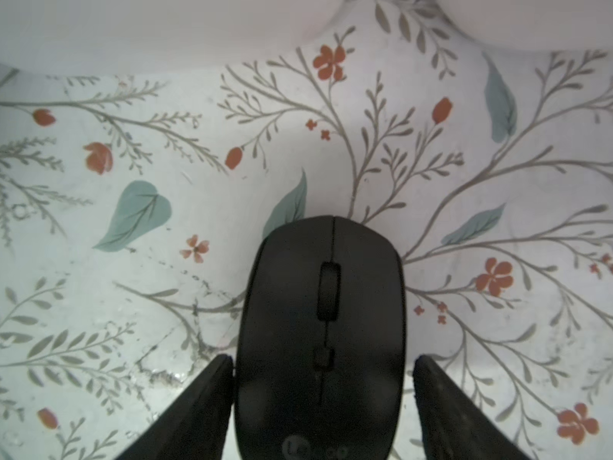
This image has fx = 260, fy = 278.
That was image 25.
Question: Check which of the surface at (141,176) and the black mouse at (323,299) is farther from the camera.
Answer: surface at (141,176)

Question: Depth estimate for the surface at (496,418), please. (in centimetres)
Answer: 11.3

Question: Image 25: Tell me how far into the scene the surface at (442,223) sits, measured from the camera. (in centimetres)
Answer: 10.6

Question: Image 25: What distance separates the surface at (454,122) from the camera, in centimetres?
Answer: 10.1

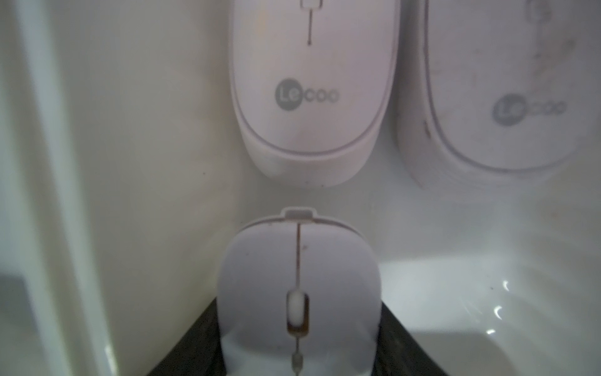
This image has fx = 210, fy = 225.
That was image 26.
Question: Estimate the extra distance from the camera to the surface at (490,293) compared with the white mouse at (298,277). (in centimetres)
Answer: 4.2

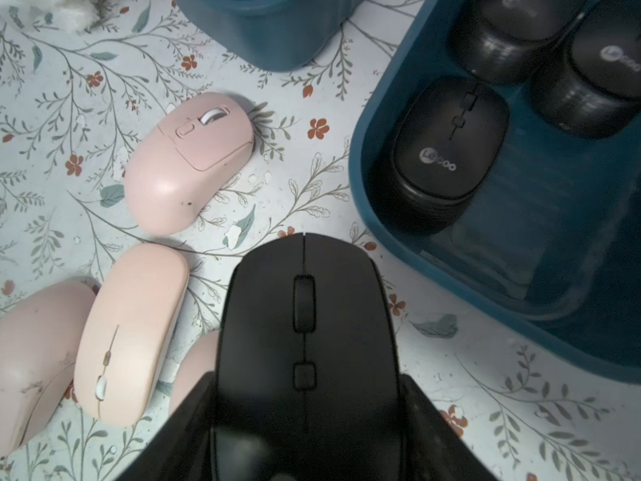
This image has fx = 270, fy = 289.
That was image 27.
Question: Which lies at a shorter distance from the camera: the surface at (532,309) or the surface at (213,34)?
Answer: surface at (532,309)

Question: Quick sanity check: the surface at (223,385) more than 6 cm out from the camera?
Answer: yes

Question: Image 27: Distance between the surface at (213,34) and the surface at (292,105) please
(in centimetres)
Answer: 8.0

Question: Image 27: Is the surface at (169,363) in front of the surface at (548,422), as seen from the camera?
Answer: no

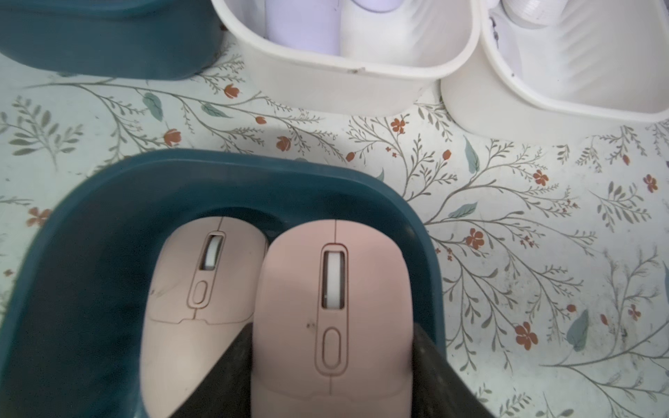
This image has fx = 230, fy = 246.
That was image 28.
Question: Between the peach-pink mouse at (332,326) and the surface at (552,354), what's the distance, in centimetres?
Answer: 21.0

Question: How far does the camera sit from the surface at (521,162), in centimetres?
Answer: 21.5

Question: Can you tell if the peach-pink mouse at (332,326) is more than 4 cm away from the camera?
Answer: yes

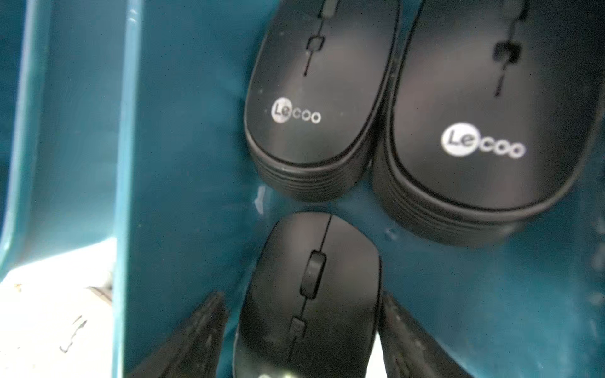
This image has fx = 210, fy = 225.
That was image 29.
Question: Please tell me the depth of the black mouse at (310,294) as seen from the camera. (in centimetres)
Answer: 8.9

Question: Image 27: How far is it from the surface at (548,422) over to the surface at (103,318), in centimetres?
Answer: 27.6

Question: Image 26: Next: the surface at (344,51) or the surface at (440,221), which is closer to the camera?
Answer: surface at (344,51)

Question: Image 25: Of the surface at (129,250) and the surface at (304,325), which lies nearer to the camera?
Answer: surface at (304,325)

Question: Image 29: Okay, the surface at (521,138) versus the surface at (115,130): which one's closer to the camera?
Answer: surface at (521,138)

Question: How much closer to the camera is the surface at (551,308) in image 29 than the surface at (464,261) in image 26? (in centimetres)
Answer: 2.2

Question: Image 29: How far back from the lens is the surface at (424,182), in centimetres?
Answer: 7.2

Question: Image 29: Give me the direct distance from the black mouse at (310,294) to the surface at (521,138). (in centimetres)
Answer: 8.7

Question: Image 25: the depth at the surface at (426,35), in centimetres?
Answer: 9.8

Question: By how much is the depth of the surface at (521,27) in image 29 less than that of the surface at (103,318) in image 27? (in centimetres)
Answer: 10.3

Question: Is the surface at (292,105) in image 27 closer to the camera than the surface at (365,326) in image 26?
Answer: no

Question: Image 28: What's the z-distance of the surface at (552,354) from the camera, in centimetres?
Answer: 18.1

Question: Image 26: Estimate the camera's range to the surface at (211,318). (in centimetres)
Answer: 7.4

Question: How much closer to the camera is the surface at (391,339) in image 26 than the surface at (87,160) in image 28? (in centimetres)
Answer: 8.9

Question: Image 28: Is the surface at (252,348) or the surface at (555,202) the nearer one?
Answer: surface at (252,348)

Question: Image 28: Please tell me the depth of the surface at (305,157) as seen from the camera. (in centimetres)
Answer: 18.3

